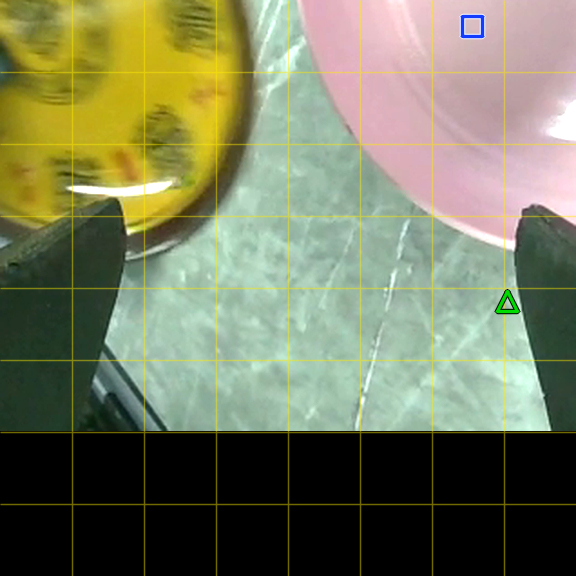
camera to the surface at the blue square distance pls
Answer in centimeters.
22.9
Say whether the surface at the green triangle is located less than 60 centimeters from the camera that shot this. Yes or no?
yes
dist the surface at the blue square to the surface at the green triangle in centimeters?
10.6
